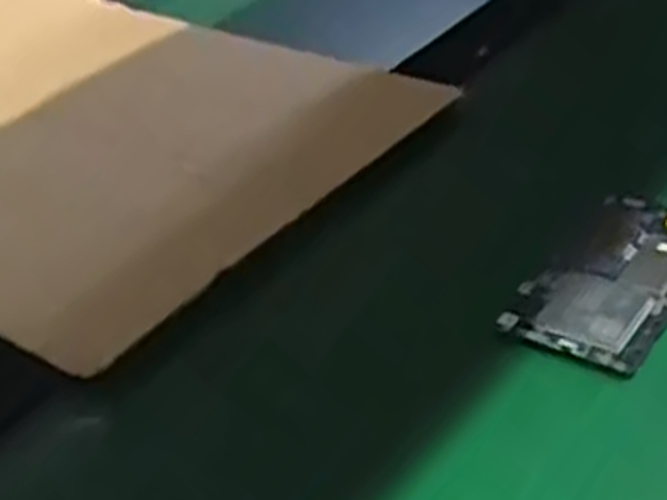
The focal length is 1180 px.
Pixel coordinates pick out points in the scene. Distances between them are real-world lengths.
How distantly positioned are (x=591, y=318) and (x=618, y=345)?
19mm

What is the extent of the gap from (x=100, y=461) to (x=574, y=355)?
0.668 feet

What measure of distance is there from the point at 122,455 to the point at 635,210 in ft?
0.92

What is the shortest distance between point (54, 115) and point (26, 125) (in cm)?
2.0

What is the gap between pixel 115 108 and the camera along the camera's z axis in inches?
29.46

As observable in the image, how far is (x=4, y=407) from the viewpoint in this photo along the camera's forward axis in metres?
0.54

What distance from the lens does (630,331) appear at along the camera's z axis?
0.51 meters

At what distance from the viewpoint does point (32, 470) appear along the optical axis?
1.594 feet

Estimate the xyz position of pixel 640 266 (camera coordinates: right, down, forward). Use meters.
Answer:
(0.146, 0.008, 0.557)

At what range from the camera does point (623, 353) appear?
50.2 cm

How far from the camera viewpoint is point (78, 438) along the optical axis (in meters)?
0.49

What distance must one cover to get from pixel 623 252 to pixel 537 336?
0.07 meters

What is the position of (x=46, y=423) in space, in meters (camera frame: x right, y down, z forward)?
(-0.121, 0.073, 0.507)

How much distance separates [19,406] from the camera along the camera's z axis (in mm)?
531

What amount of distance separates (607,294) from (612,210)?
8.2cm

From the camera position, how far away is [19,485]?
482mm

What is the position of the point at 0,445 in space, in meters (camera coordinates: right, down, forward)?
(-0.141, 0.082, 0.509)

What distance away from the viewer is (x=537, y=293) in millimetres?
547
